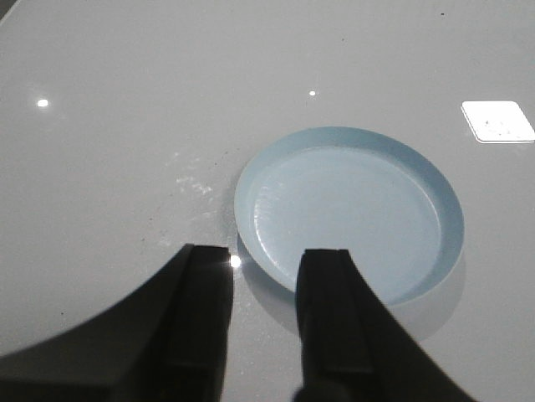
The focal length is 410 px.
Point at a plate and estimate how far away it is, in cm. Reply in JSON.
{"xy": [326, 188], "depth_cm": 37.7}
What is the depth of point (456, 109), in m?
0.452
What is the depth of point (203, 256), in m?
0.106
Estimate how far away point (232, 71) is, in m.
0.509
